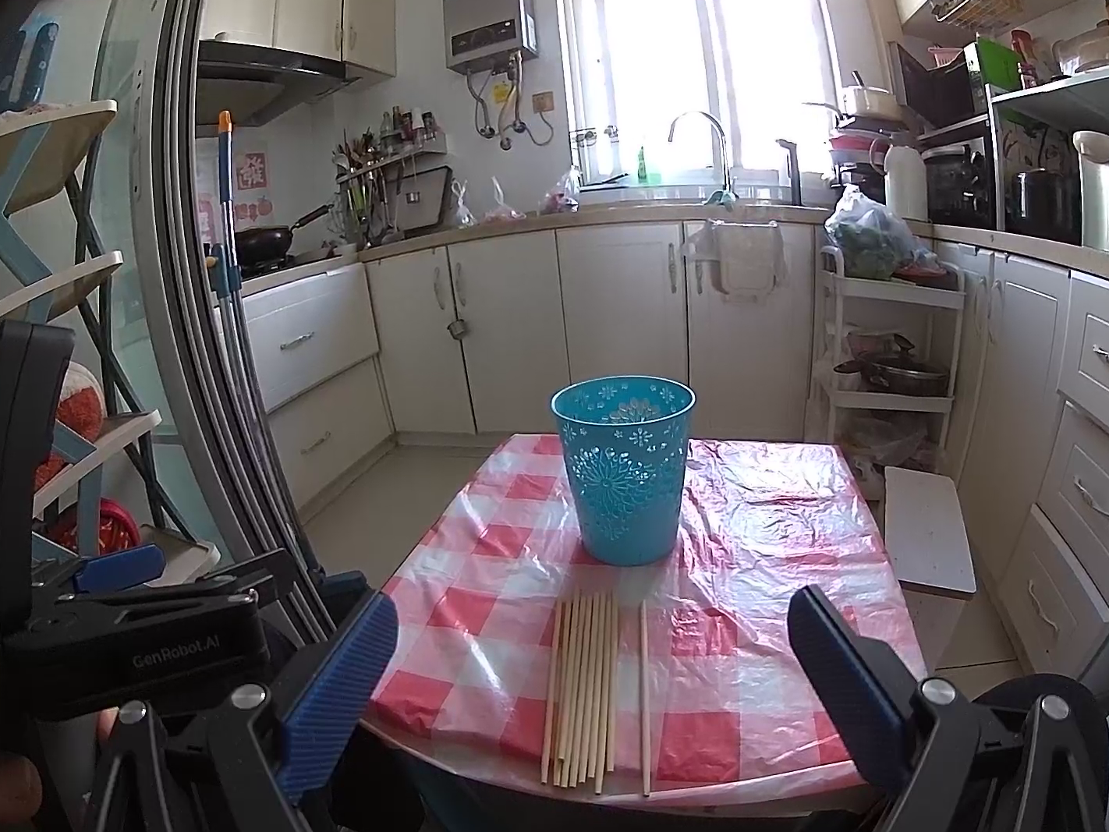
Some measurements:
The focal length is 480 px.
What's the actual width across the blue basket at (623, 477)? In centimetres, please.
~11.1cm
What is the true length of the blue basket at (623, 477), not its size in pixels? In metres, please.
~0.194m
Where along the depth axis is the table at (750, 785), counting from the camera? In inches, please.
~9.5in
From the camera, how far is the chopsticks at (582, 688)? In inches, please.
~13.2in
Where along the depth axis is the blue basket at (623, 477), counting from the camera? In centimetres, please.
~41.3cm
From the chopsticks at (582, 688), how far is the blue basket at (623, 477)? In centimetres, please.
~17.9cm
